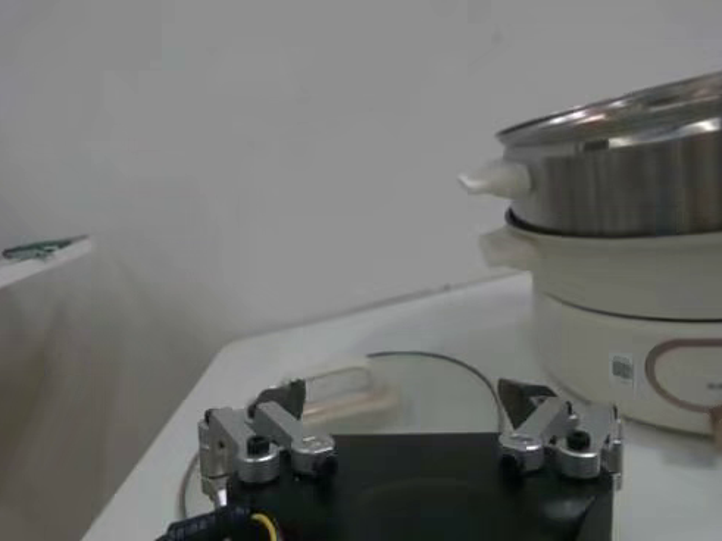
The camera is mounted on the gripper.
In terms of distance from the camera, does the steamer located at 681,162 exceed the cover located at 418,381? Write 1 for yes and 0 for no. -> 0
